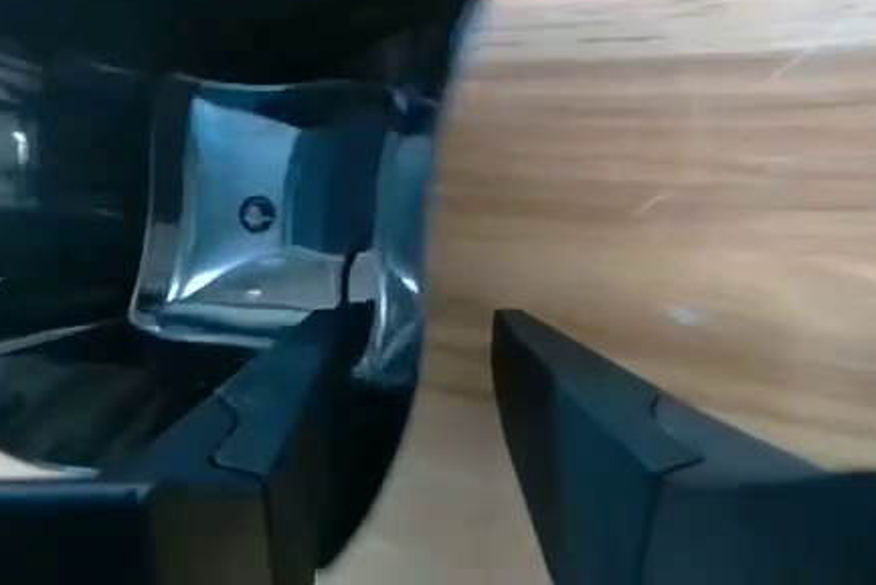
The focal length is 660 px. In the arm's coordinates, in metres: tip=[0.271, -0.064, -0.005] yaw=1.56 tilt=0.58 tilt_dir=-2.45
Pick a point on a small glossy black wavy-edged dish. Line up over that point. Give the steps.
Small glossy black wavy-edged dish: at (209, 59)
Spot straight below the gripper: (446, 324)
Gap right in the picture ≈ -0.047 m
Gap up in the picture ≈ 0.054 m
Picture right, in the arm's axes = (cos(yaw), sin(yaw)) = (cos(1.56), sin(1.56)) = (0.011, 1.000)
Picture up, in the arm's axes = (-sin(yaw), cos(yaw)) = (-1.000, 0.011)
Move = gap right * picture right + gap up * picture up = -0.047 * (0.011, 1.000) + 0.054 * (-1.000, 0.011) = (-0.055, -0.046) m
Target = tip + move = (0.271, -0.064) + (-0.055, -0.046) = (0.216, -0.110) m
Distance to move = sqrt((-0.055)^2 + (-0.046)^2) = 0.072 m
Lined up before the move (within 0.02 m)? 0.072 >= 0.02, so no
